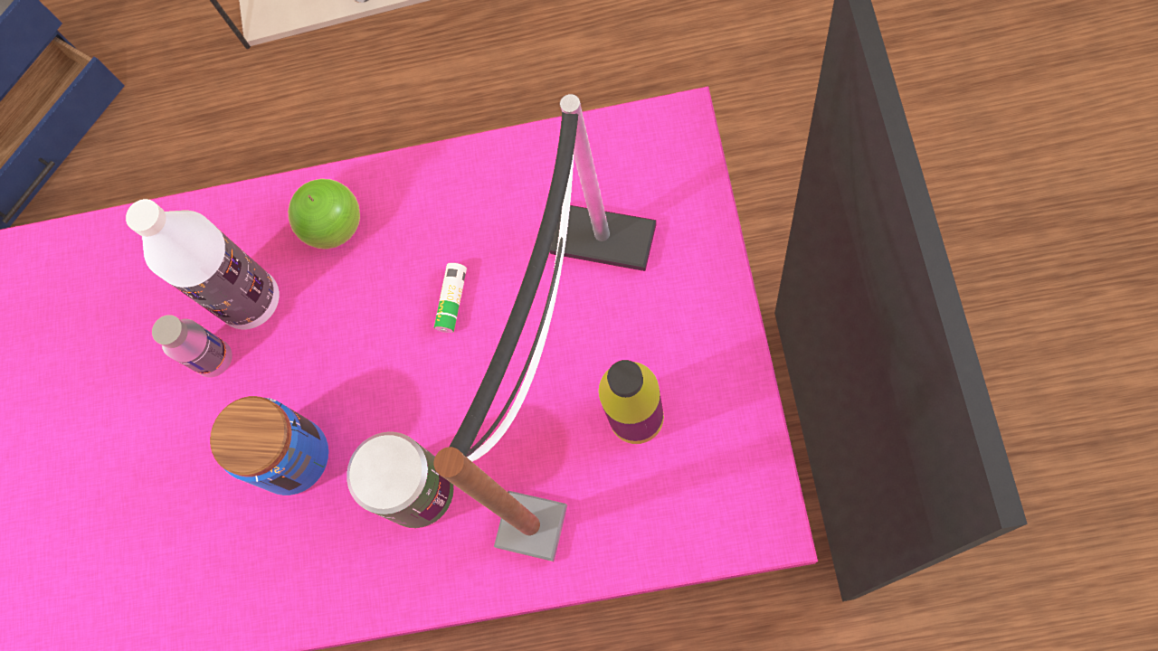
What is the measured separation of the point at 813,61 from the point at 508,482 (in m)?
1.401

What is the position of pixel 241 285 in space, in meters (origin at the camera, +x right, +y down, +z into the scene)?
(-0.334, -0.040, 1.027)

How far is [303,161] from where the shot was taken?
2.177m

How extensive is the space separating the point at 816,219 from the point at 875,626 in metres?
0.795

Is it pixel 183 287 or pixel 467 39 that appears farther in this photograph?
pixel 467 39

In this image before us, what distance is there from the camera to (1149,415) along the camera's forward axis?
5.964 feet

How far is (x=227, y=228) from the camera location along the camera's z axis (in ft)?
3.750

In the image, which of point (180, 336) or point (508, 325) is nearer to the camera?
point (508, 325)

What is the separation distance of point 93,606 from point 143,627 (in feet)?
0.192

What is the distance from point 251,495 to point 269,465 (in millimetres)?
125

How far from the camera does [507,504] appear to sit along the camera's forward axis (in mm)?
832

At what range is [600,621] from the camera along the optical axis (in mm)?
1819

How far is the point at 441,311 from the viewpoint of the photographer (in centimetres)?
106.1

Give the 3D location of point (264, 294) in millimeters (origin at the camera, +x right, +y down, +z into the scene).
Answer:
(-326, -32, 1075)

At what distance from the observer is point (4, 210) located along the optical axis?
7.122 ft

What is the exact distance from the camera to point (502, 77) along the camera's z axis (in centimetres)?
218.3
